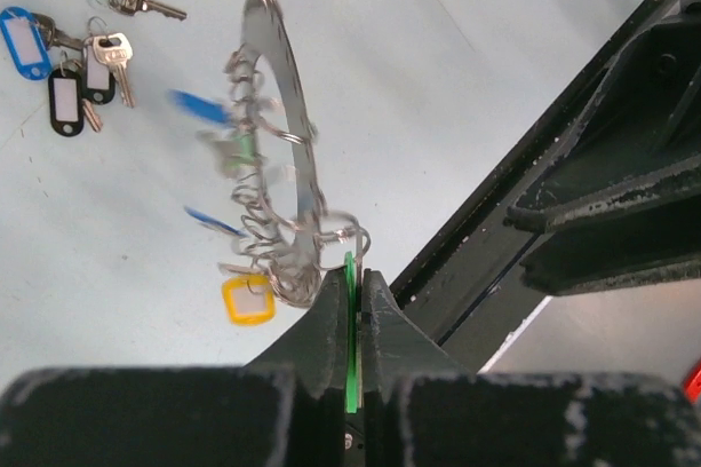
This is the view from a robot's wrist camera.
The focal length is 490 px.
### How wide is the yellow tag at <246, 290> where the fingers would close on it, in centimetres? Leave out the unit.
4

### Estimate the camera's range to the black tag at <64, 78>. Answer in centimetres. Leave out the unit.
35

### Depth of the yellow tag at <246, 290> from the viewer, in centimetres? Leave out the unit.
43

